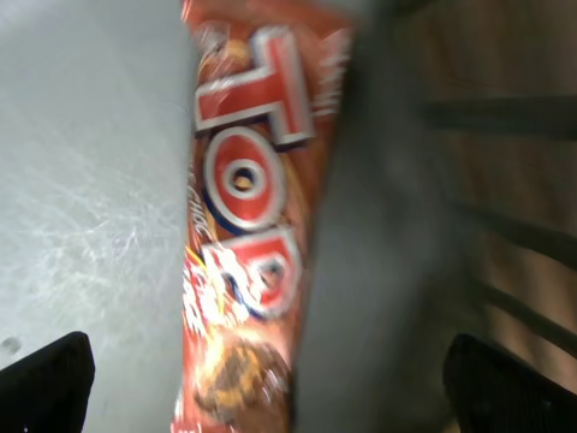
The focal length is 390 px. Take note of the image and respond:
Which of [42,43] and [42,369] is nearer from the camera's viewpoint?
[42,369]

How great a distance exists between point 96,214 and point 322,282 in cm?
8.8

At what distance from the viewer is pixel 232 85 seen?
0.12 metres

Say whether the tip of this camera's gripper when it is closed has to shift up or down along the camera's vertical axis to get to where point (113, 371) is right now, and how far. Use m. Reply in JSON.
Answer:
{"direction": "down", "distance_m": 0.029}

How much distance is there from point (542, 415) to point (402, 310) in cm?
10.0

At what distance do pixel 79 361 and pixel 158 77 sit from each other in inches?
3.41

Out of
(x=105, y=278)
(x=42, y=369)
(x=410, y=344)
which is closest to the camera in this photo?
(x=42, y=369)

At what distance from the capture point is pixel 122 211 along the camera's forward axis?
0.14 meters

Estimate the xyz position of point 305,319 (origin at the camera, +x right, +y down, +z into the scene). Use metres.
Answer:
(0.007, 0.042, 0.159)

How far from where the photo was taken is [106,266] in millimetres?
141

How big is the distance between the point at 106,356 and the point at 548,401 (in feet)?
0.48

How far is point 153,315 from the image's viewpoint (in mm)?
149

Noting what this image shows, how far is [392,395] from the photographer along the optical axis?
0.583 ft

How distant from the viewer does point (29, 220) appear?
0.13 meters

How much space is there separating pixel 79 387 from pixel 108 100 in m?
0.09

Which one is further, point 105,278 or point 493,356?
point 105,278

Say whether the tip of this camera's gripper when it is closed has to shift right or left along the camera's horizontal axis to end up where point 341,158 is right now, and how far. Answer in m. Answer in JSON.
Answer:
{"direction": "right", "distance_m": 0.026}

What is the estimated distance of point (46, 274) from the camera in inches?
5.48

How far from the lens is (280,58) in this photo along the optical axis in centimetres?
11.6

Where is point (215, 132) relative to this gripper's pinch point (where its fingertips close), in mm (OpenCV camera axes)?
(-16, -60, 26)

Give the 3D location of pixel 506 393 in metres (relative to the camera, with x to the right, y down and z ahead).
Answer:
(0.040, 0.033, 0.074)

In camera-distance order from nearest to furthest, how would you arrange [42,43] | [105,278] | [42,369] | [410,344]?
[42,369] < [42,43] < [105,278] < [410,344]

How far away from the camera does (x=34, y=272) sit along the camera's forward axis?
0.14 metres

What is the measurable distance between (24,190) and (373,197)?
124mm

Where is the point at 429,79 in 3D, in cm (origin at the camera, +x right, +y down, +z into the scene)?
(5.0, -4.9, 14.2)

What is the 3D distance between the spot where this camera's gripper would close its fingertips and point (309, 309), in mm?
64
